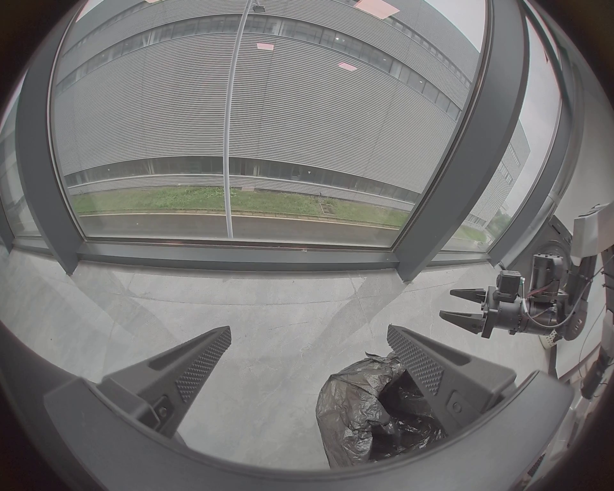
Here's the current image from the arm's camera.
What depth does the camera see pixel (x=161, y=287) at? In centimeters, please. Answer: 40.4 centimeters
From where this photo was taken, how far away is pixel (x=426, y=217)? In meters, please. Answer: 0.555 meters
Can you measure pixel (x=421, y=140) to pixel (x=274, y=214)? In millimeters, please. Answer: 533 millimeters
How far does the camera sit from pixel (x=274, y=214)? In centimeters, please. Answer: 51.4 centimeters
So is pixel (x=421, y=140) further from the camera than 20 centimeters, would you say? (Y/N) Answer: Y
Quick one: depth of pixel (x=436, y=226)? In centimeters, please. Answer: 51.7 centimeters
